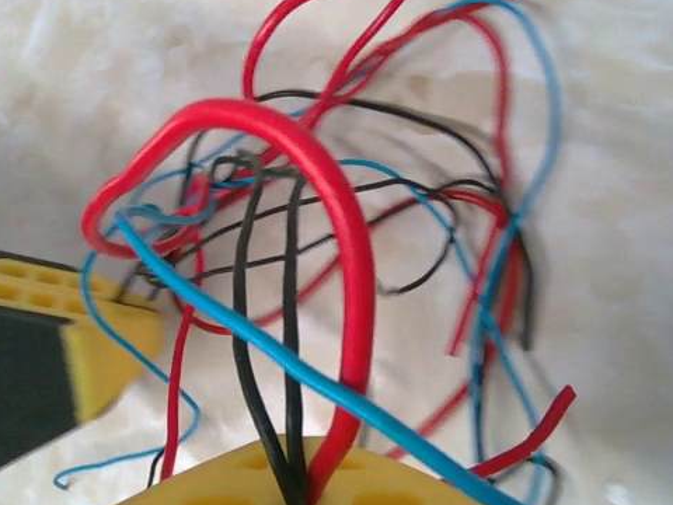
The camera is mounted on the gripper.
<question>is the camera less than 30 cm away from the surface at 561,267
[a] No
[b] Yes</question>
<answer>[b]</answer>
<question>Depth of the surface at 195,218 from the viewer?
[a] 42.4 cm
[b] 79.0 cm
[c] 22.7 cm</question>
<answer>[c]</answer>
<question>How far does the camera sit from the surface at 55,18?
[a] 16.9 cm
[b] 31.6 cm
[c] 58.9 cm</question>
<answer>[b]</answer>
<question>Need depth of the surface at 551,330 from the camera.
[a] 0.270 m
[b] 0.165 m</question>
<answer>[b]</answer>
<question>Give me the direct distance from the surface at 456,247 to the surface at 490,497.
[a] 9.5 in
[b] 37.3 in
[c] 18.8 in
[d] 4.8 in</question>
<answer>[d]</answer>
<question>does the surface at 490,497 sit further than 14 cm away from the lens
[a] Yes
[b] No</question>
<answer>[b]</answer>
